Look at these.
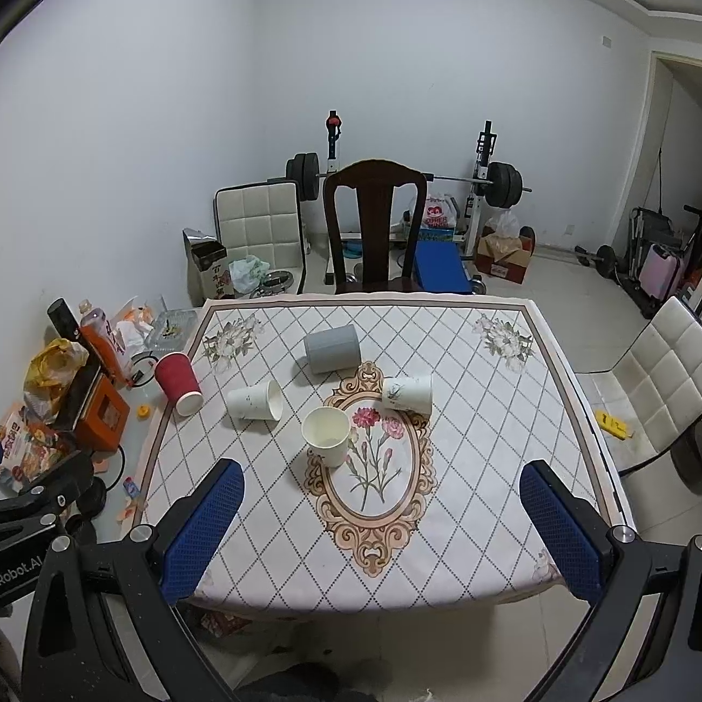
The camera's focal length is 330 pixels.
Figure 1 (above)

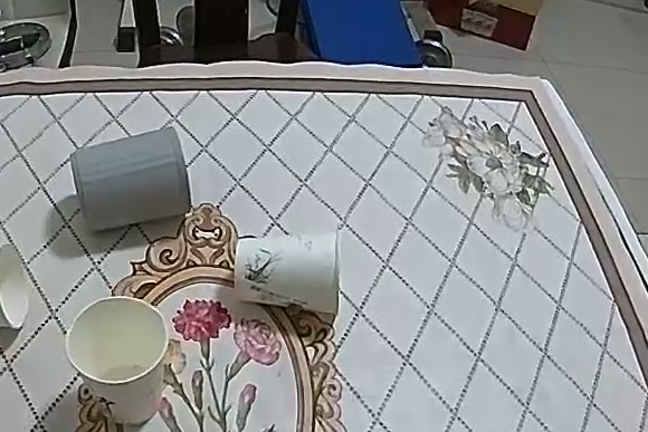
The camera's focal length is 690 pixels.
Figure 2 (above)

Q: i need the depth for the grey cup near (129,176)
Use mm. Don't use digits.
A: Six hundred seven millimetres.
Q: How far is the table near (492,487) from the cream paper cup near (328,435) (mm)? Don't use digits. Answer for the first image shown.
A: Two hundred eighty-one millimetres.
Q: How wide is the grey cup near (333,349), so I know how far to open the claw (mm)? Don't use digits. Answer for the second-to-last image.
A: One hundred millimetres.
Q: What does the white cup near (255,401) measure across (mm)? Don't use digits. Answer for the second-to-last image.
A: Sixty-three millimetres.
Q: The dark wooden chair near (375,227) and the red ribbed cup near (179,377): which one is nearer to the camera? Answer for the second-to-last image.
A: The red ribbed cup.
